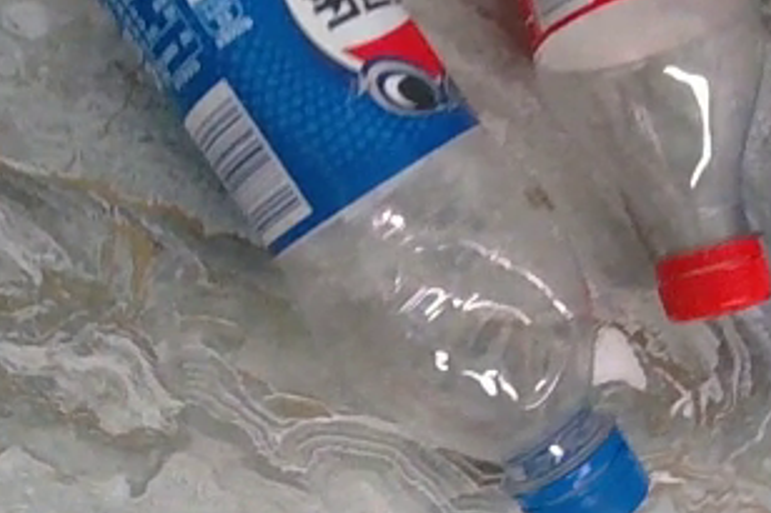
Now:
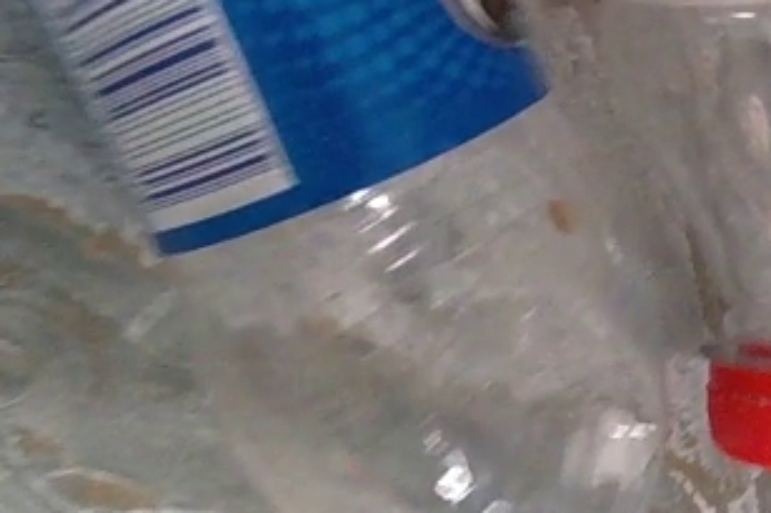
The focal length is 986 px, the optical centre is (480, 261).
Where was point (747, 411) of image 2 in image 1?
[680, 283]
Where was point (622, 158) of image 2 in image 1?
[572, 168]
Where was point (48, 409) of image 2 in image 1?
[257, 358]
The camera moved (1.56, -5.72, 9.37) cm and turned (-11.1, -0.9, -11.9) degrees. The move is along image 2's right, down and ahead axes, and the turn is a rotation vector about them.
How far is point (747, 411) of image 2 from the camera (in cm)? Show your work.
Same point in image 1: (680, 283)
Lens distortion: small
With the camera's turn undone = (680, 283) rotated by (11.1, 0.9, 11.9) degrees = (709, 135)
Shift in y = 135 - 411 = -276 px
Pixels from centre = 135 - 261 = -126 px
Depth = (focal length × move down - pixels from centre × move ahead) / shift = (986 × (-5.72) - (-126) × 9.37) / (-276) = (-5639.92 - (-1180.62)) / (-276) = -4459.3 / (-276) = 16.2 cm
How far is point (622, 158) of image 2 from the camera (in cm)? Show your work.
Same point in image 1: (572, 168)
Lens distortion: small
With the camera's turn undone = (572, 168) rotated by (11.1, 0.9, 11.9) degrees = (629, -6)
Shift in y = -6 - 158 = -164 px
Pixels from centre = -6 - 261 = -267 px
Depth = (focal length × move down - pixels from centre × move ahead) / shift = (986 × (-5.72) - (-267) × 9.37) / (-164) = (-5639.92 - (-2501.79)) / (-164) = -3138.13 / (-164) = 19.1 cm
